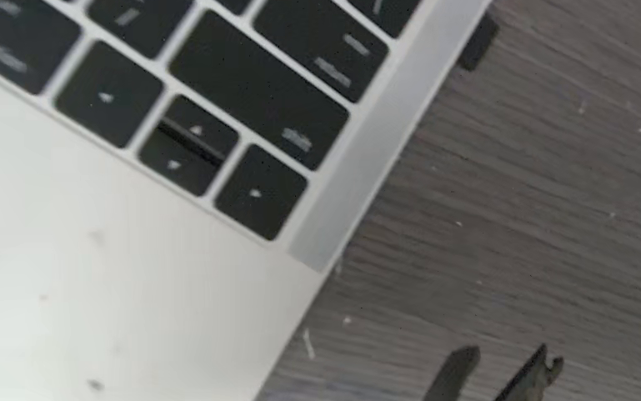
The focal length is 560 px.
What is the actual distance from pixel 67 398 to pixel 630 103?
0.556ft

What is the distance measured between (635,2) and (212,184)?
137 millimetres

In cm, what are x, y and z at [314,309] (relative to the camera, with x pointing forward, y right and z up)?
(15.2, 0.0, -2.6)

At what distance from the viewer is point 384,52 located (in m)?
0.143

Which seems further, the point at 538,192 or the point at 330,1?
the point at 538,192

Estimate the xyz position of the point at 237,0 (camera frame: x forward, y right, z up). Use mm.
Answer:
(135, -19, 45)

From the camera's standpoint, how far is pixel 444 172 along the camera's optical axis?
0.154 meters

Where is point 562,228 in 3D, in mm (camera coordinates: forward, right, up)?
(164, 75, -8)

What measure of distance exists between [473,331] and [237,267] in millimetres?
71

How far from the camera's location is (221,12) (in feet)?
0.446

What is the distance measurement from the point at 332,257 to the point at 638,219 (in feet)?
0.339

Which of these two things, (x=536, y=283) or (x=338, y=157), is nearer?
(x=338, y=157)

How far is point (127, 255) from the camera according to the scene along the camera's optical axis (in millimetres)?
139

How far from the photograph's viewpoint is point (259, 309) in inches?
5.73

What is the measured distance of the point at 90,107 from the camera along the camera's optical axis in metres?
0.133

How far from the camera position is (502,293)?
0.536 feet

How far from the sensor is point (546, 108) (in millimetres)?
158

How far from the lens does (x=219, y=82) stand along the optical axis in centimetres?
13.7

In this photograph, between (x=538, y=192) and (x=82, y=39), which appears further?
(x=538, y=192)

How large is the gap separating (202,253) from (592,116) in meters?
0.118

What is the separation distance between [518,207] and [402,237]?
38mm
